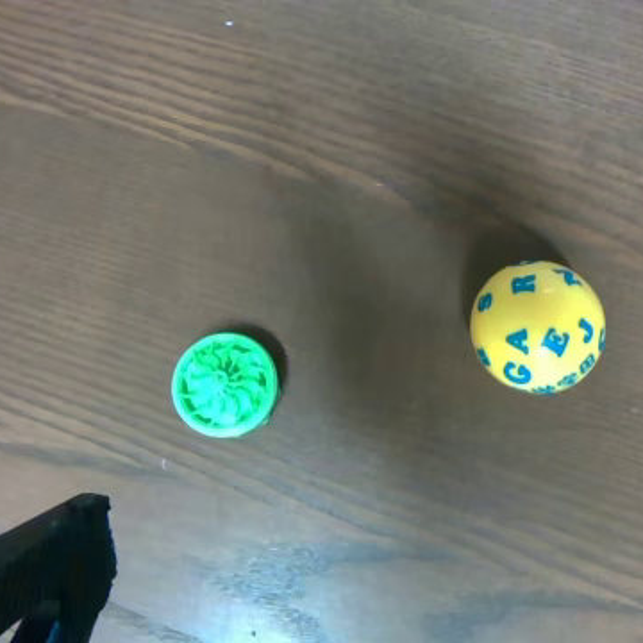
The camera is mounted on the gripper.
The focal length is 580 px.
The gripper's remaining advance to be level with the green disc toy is 6.8 in.
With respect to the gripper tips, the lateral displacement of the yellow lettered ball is 2.8 in right.
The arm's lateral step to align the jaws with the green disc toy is 3.0 in left.
